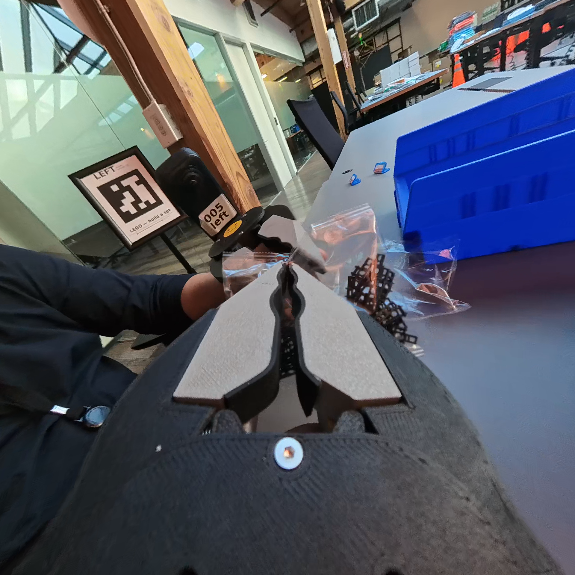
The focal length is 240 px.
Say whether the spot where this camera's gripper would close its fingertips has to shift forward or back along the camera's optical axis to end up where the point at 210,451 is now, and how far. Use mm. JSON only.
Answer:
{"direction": "back", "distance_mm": 103}

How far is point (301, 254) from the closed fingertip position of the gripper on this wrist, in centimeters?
1.2

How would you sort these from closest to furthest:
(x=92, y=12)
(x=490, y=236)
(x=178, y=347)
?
(x=178, y=347) → (x=490, y=236) → (x=92, y=12)

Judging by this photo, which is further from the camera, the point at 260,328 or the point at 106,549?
the point at 260,328

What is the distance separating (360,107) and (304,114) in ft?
6.75

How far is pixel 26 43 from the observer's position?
5.185 feet

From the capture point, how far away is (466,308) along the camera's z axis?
0.692ft

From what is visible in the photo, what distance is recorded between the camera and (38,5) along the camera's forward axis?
65.93 inches

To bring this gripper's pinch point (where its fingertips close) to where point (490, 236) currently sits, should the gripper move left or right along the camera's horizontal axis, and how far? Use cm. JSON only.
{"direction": "right", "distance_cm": 19.6}

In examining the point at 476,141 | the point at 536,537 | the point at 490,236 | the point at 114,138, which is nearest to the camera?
the point at 536,537

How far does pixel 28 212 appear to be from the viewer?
1456mm

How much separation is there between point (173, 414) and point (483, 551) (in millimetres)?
64

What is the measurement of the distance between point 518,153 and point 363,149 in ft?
3.07

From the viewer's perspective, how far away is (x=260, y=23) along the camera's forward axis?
15.883 feet

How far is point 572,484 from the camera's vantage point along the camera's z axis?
0.11m

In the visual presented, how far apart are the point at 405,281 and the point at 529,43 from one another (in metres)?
5.25

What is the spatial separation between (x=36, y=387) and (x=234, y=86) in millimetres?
4922

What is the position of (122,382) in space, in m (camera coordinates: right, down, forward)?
(-0.253, 0.145, 0.369)

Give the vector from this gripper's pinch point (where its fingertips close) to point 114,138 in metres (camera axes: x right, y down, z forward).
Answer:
(-1.416, -1.209, 1.823)

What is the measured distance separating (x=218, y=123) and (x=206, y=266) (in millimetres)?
2077

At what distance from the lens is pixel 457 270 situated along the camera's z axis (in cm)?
24.9

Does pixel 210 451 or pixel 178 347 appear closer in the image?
pixel 210 451

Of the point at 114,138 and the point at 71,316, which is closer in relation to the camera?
the point at 71,316

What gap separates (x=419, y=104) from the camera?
1.39 m

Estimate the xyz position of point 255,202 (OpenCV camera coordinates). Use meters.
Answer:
(-0.144, -0.375, 1.066)

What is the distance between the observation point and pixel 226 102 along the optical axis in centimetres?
362.9

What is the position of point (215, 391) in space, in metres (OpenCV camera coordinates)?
(-0.019, 0.028, 0.065)
